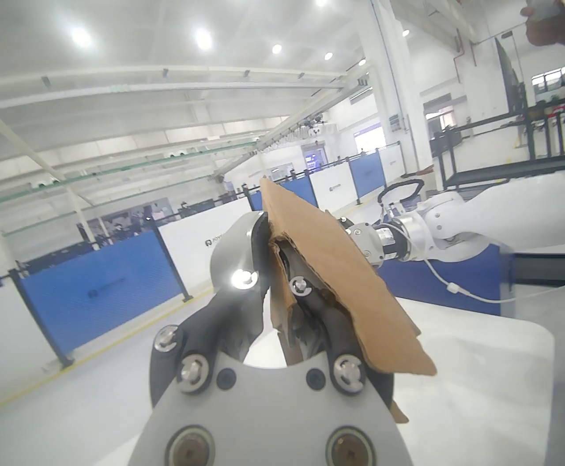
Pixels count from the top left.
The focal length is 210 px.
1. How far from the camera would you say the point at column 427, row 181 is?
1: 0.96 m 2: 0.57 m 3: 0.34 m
1: 0.96 m
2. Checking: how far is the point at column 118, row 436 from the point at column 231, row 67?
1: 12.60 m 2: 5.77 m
2: 5.77 m
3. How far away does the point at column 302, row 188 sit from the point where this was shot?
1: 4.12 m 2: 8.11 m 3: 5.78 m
1: 4.12 m
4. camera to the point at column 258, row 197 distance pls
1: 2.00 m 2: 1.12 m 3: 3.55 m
3: 3.55 m
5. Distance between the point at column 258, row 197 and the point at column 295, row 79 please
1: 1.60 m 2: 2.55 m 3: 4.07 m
3: 4.07 m
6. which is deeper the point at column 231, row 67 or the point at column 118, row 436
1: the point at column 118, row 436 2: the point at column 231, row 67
2: the point at column 231, row 67
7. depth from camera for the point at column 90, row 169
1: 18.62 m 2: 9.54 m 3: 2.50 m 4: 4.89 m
4: 4.89 m
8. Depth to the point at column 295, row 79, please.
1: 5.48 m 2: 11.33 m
1: 5.48 m
